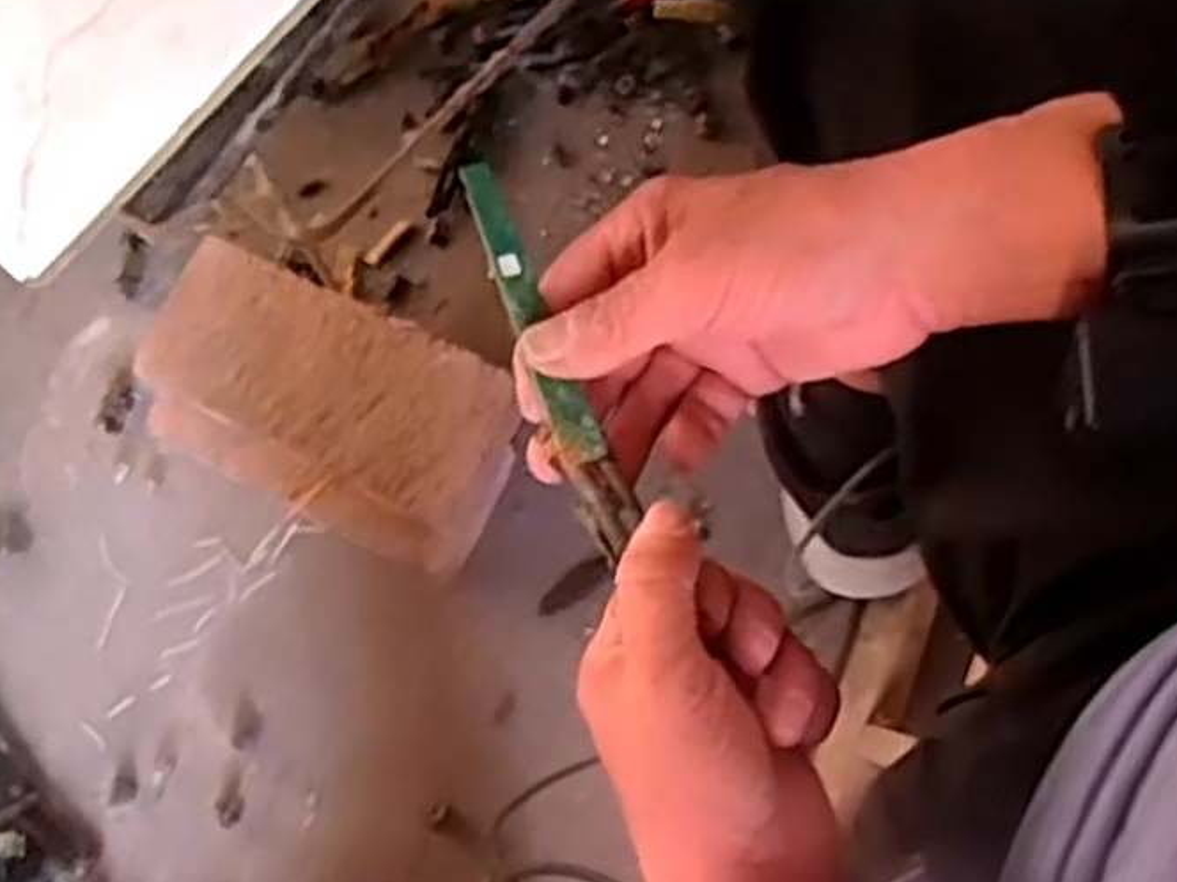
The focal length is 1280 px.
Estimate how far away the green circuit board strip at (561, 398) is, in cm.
40.1
